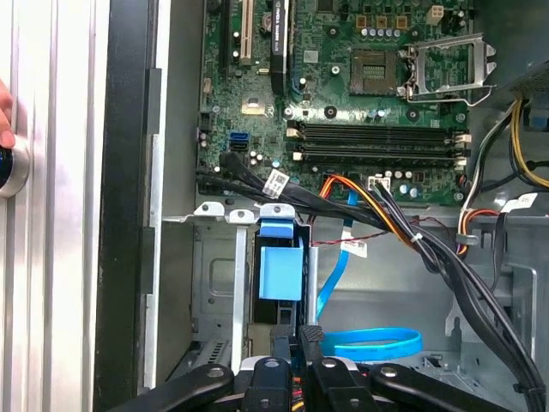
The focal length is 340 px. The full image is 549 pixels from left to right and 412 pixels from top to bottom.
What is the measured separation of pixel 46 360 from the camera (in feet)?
1.10

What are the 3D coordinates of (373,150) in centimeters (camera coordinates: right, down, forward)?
(8.9, -5.2, 30.0)

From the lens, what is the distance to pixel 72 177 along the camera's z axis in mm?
337

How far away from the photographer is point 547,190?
0.853ft

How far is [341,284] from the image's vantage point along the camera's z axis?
0.33 meters

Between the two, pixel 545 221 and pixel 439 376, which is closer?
pixel 545 221

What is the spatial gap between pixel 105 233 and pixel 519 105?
0.34 meters

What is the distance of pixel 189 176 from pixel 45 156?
0.17 metres

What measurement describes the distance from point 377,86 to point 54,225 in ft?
1.11

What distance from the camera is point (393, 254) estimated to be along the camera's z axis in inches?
12.85

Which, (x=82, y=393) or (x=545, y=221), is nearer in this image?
(x=545, y=221)

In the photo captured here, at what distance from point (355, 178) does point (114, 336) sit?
0.677 ft

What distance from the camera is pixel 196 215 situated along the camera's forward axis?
0.563 feet

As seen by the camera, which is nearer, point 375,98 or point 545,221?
point 545,221

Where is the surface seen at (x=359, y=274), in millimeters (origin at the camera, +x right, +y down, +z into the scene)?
(84, 62, 327)

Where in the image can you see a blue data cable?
(377, 344)

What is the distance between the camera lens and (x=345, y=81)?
12.25 inches

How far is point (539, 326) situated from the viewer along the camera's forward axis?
216mm
